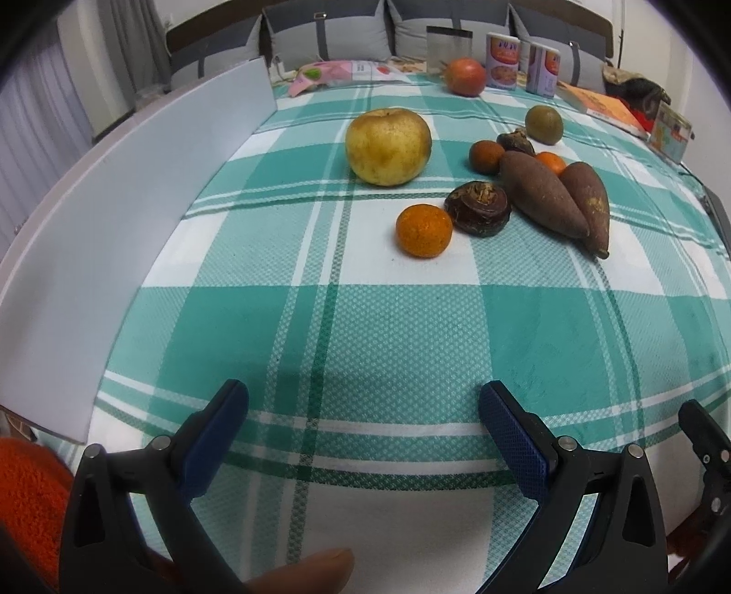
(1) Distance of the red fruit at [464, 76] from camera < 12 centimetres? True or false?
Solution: false
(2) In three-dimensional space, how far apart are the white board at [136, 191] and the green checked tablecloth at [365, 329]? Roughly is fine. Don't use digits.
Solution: twenty centimetres
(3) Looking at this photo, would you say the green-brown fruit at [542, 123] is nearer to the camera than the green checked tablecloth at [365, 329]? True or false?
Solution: false
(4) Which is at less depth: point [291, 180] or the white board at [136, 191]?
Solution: the white board at [136, 191]
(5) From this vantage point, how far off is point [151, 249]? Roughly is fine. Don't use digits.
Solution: eighteen centimetres
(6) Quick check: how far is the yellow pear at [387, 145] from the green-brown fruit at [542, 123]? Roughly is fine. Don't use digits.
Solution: twenty-one centimetres
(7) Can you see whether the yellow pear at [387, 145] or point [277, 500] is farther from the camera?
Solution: the yellow pear at [387, 145]
